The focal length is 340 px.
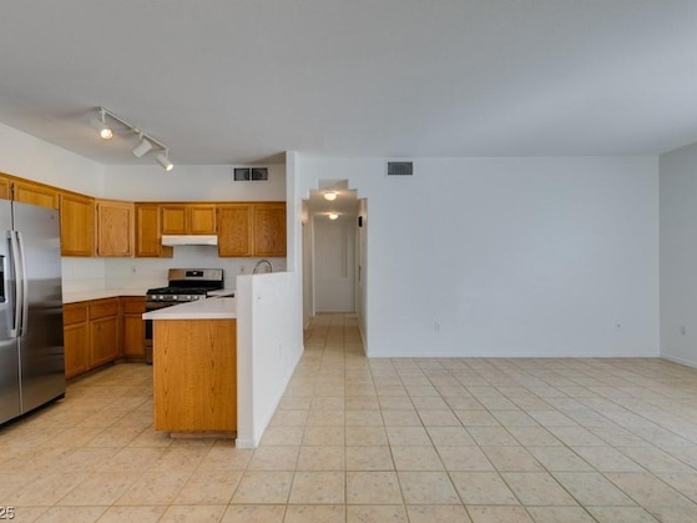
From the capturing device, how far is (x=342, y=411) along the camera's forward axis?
9.82 ft

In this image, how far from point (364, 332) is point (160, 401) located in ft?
11.1

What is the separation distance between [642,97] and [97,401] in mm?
5750

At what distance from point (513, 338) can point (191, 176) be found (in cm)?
524

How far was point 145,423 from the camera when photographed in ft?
9.11

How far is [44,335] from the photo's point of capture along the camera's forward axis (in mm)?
2963

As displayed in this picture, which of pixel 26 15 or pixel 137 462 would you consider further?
pixel 137 462

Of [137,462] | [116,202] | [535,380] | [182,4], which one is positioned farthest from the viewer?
[116,202]

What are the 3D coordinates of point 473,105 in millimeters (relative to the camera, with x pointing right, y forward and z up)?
(1141, 3105, 1426)

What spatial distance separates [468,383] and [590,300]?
2477 millimetres

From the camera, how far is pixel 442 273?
189 inches

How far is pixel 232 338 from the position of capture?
250cm

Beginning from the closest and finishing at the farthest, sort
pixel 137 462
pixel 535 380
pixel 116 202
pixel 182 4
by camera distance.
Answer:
pixel 182 4
pixel 137 462
pixel 535 380
pixel 116 202

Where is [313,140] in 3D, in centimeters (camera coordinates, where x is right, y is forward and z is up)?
(-41, 399, 143)

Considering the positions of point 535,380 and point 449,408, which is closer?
point 449,408

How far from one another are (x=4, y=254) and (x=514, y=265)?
553 centimetres

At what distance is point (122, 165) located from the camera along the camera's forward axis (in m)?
4.93

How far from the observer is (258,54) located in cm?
227

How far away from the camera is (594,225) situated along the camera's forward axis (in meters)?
4.78

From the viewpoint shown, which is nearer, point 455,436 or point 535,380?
point 455,436

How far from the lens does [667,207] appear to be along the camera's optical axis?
4610mm

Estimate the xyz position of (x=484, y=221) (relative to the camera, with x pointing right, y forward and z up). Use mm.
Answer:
(1924, 4800, 563)

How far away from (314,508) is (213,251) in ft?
13.2
